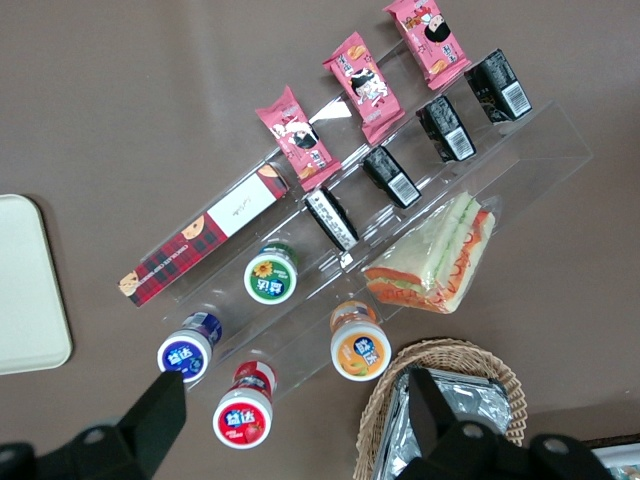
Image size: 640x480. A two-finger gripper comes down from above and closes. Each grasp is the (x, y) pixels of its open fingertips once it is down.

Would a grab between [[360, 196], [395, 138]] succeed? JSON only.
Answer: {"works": true}

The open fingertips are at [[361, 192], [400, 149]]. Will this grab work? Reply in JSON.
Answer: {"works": true}

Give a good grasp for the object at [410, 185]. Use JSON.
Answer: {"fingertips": [[370, 194], [405, 163]]}

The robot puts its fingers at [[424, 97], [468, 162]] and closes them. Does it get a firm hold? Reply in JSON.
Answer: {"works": true}

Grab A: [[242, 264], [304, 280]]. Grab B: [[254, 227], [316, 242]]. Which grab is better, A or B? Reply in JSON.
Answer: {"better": "A", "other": "misses"}

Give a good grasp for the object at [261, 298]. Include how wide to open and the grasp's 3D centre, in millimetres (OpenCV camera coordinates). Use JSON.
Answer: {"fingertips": [[242, 257], [304, 287]], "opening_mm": 76, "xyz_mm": [-57, 36, 432]}

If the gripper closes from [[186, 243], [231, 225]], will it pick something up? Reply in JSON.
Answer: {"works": false, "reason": "too_narrow"}

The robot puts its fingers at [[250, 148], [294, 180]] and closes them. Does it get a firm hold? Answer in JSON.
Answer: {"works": false, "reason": "off_balance"}

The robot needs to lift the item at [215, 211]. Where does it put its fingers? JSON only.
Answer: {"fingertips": [[192, 214], [224, 253]]}

